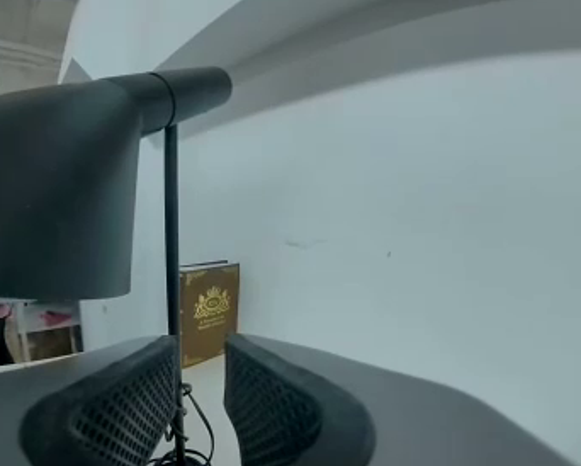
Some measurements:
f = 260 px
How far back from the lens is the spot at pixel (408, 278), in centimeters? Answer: 40.4 centimeters, roughly.
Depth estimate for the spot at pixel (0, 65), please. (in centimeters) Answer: Depth: 143.5 centimeters.
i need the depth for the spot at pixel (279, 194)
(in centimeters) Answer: 52.6 centimeters.
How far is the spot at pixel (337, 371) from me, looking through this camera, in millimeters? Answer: Maybe 85 millimeters.
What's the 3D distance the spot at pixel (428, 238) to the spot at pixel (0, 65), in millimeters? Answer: It's about 4362 millimeters.
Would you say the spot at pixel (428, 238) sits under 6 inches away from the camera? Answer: no
